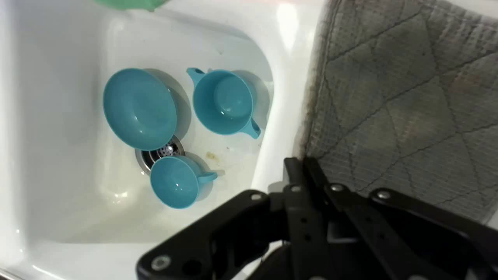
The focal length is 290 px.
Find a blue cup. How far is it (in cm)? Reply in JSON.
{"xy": [223, 101], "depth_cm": 46.3}
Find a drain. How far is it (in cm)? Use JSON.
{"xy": [148, 156], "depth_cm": 55.5}
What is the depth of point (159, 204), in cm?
57.1
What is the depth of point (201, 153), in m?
0.518
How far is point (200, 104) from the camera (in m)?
0.434
